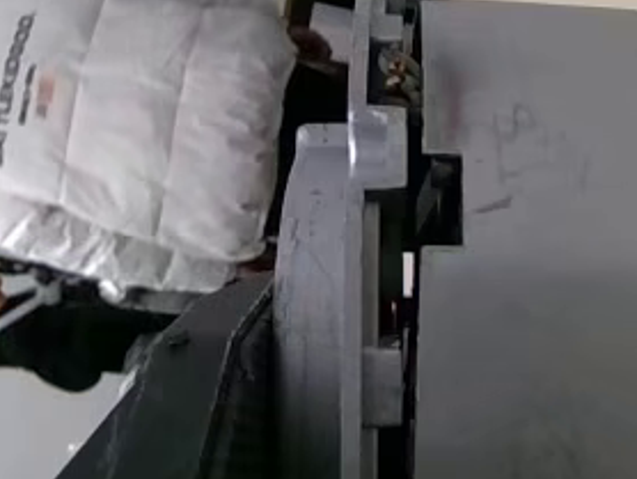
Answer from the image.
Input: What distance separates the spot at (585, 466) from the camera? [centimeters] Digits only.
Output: 6.8
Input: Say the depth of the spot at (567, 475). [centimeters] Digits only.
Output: 6.8
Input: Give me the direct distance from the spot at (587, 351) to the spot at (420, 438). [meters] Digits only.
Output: 0.015
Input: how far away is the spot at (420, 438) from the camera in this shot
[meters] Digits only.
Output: 0.069
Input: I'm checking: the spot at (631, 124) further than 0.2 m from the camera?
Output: No.
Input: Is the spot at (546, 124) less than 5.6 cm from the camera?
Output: No.
